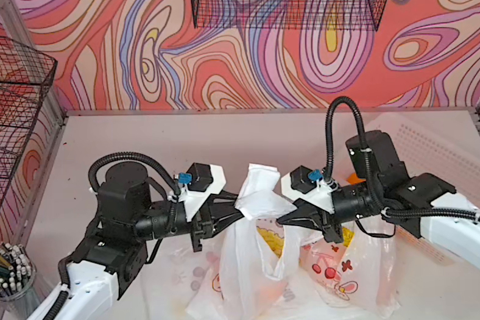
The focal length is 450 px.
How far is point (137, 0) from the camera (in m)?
1.015
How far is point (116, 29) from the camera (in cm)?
107.3
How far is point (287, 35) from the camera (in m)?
1.102
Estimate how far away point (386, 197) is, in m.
0.623
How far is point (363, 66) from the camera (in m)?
1.163
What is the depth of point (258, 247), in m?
0.752
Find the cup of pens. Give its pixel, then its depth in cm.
(0, 271), 76.8 cm
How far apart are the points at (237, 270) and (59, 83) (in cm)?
75.5
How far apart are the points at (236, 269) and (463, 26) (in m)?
0.794
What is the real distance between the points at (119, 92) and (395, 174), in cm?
83.1
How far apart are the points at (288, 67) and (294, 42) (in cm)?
7.8
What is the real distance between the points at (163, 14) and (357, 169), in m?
0.628
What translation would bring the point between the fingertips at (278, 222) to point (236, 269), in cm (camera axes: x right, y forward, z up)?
-7.0, -0.1, -7.9
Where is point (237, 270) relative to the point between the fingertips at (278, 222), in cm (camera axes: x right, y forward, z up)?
-6.9, 0.0, -8.1
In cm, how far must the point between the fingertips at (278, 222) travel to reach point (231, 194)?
11.3
